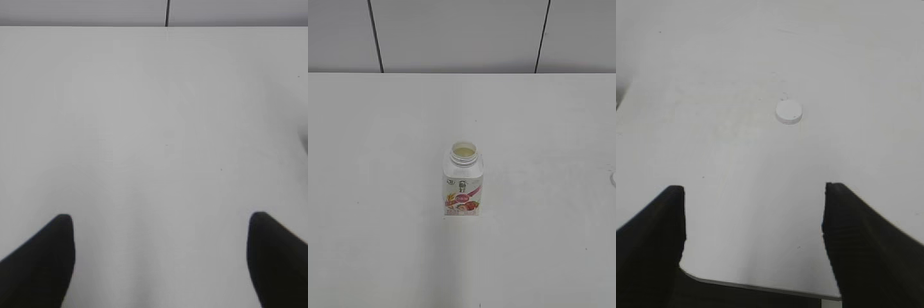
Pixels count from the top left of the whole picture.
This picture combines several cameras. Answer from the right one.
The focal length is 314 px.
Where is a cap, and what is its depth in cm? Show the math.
Position in the image: (789, 111)
Endpoints: (775, 112), (802, 112)
Apparent span = 802 - 775 = 27 px
True span ~ 4.0 cm
Distance from the camera = focal length * true span / apparent span = 314 * 4.0 / 27 = 46.5 cm
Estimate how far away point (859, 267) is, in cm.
8.7
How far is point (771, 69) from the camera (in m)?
0.518
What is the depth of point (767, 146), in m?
0.427
